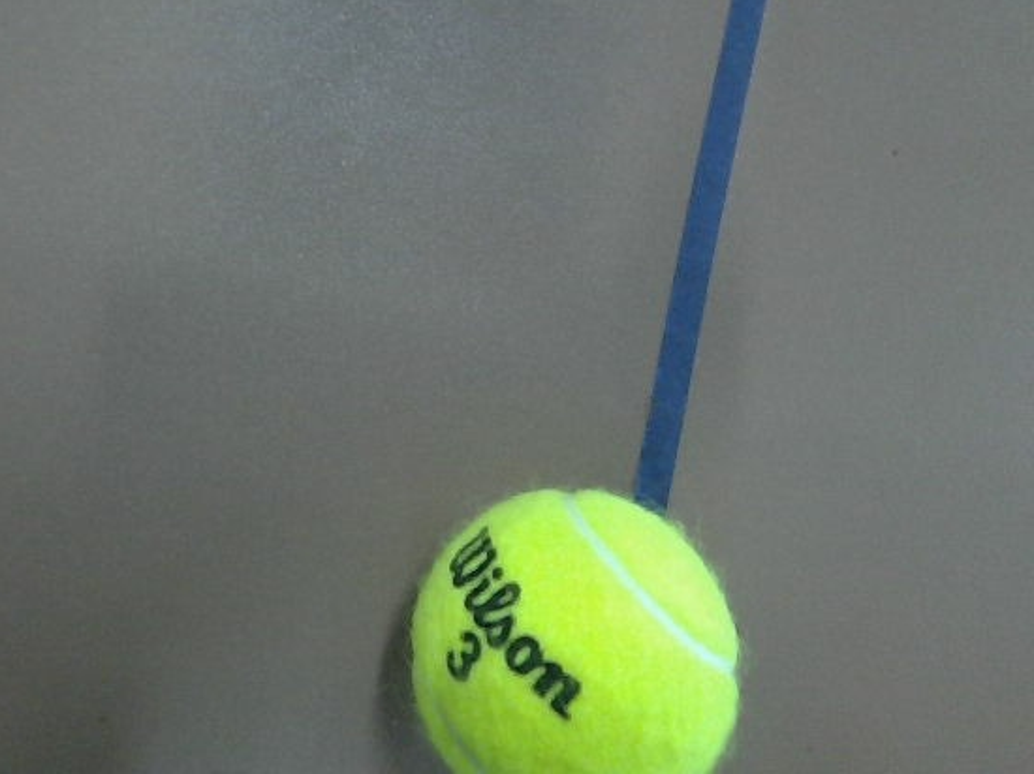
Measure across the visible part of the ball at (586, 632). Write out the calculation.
Real span ≈ 6.3 cm
Edge pixels: (412, 632), (736, 632)
Span in the image = 736 − 412 = 324 px
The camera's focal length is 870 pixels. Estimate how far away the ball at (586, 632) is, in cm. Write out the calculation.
Depth = focal length × real span / span in the image = 870 × 6.3 / 324 = 16.9 cm
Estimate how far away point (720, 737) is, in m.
0.159
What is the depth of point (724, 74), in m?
0.235
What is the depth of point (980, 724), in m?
0.239
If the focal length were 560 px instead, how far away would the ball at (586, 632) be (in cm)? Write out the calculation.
Depth = focal length × real span / span in the image = 560 × 6.3 / 324 = 10.9 cm
